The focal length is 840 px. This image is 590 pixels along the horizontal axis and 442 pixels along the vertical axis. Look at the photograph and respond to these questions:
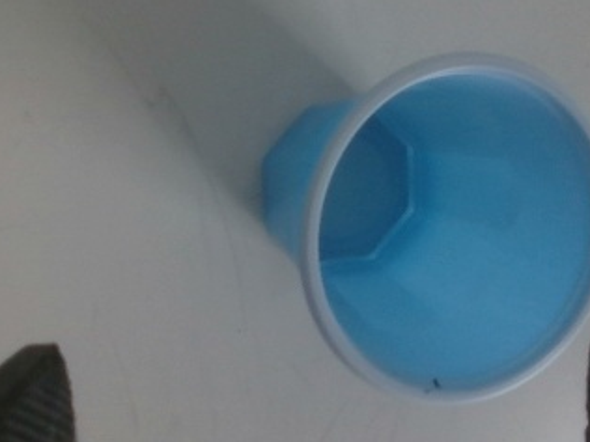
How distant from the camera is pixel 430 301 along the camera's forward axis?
22.3 centimetres

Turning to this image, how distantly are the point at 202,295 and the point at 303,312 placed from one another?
0.101ft

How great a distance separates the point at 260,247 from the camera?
0.25m

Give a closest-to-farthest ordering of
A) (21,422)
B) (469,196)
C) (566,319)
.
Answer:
(21,422), (566,319), (469,196)

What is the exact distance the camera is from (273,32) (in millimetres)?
240

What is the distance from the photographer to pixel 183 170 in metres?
0.24

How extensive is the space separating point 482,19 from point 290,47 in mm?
62

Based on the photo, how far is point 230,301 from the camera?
245mm

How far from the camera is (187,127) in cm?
23.5

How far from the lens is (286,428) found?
25.4 cm

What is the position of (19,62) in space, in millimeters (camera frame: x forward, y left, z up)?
(220, 72, 41)

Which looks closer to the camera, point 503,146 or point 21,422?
point 21,422

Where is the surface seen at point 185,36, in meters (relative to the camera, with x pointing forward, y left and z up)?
(0.232, 0.030, 0.051)

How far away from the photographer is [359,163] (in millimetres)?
241

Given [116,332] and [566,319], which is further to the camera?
[116,332]

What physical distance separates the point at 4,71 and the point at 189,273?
0.240 ft

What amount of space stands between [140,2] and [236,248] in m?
0.07

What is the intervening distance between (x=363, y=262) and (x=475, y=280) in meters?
0.04

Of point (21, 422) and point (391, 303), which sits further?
point (391, 303)

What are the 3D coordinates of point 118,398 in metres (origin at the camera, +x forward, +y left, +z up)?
(0.236, 0.048, -0.049)

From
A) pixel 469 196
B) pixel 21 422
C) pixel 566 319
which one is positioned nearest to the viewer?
pixel 21 422

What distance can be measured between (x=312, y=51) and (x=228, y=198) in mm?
49

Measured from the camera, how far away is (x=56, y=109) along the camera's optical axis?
0.22 metres
